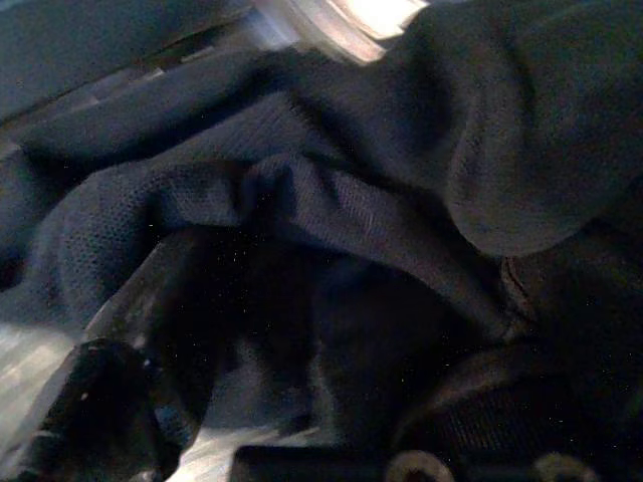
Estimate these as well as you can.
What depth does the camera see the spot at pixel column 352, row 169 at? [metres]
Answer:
0.084 metres.
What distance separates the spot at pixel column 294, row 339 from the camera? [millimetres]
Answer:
89 millimetres.
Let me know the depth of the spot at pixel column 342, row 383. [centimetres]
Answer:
8.9 centimetres.
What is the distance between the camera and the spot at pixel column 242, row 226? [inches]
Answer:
3.1 inches.
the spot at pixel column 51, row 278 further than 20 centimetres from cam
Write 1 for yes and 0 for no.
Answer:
0
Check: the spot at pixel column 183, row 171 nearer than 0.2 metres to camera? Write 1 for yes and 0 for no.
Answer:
1
